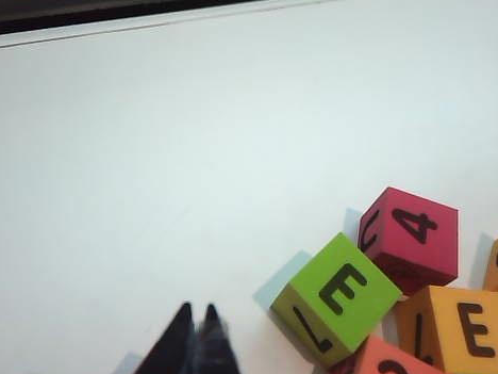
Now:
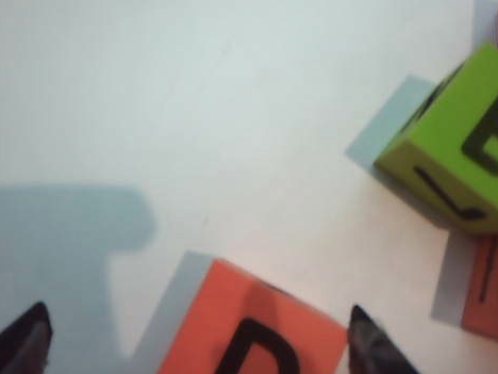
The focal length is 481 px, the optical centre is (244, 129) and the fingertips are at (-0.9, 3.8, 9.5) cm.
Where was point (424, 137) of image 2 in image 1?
[298, 284]
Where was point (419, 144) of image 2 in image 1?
[295, 287]
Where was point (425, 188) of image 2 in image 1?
[299, 325]
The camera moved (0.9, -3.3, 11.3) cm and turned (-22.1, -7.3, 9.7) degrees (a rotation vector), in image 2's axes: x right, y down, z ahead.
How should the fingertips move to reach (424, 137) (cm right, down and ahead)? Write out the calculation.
In image 1: (298, 284)
Lens distortion: small
Corrected for the turn = (298, 284) rotated by (22.1, 7.3, -9.7) degrees = (368, 79)
Shift in y = 79 - 137 = -58 px
Pixels from centre = 79 - 129 = -50 px
Depth = (focal length · move down - pixels from centre · move ahead) / shift = (481 · (-3.3) - (-50) · 11.3) / (-58) = (-1587.3 - (-565)) / (-58) = -1022.3 / (-58) = 17.6 cm
Right of the camera = (x - centre x) · depth / focal length = (424 - 244) · 17.6 / 481 = 6.6 cm
Down from the camera = (y - centre y) · depth / focal length = (137 - 129) · 17.6 / 481 = 0.3 cm
Offset = (right, down, depth) - fingertips = (6.6, 0.3, 17.6) - (-0.9, 3.8, 9.5) = (7.5, -3.5, 8.1) cm
Would the fingertips close on that exact spot? no
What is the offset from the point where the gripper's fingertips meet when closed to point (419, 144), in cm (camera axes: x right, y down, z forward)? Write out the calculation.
In image 1: (295, 287)
Lens distortion: small
Corrected for the turn = (295, 287) rotated by (22.1, 7.3, -9.7) degrees = (365, 82)
Shift in y = 82 - 144 = -62 px
Pixels from centre = 82 - 129 = -47 px
Depth = (focal length · move down - pixels from centre · move ahead) / shift = (481 · (-3.3) - (-47) · 11.3) / (-62) = (-1587.3 - (-531.1)) / (-62) = -1056.2 / (-62) = 17.0 cm
Right of the camera = (x - centre x) · depth / focal length = (419 - 244) · 17.0 / 481 = 6.2 cm
Down from the camera = (y - centre y) · depth / focal length = (144 - 129) · 17.0 / 481 = 0.5 cm
Offset = (right, down, depth) - fingertips = (6.2, 0.5, 17.0) - (-0.9, 3.8, 9.5) = (7.1, -3.3, 7.5) cm
Would the fingertips close on that exact spot? no
